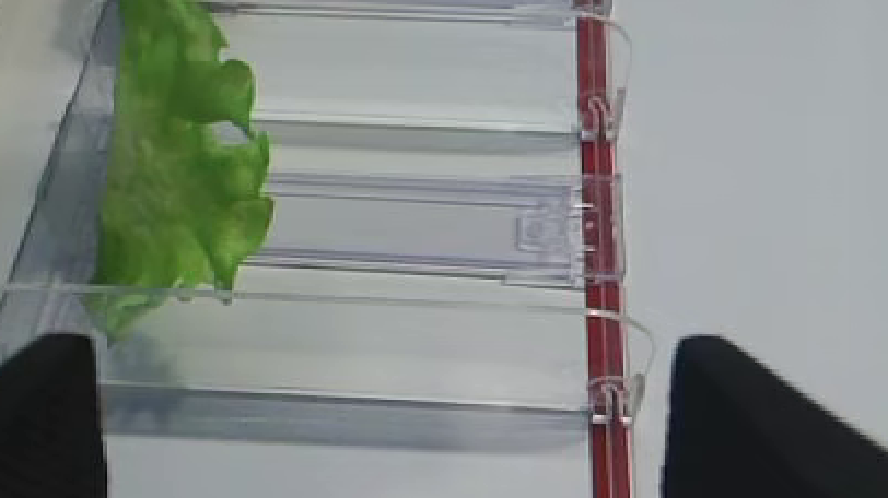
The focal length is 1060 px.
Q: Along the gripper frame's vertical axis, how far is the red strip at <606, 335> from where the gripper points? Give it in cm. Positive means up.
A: -9.0
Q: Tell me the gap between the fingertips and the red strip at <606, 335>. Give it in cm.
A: 21.2
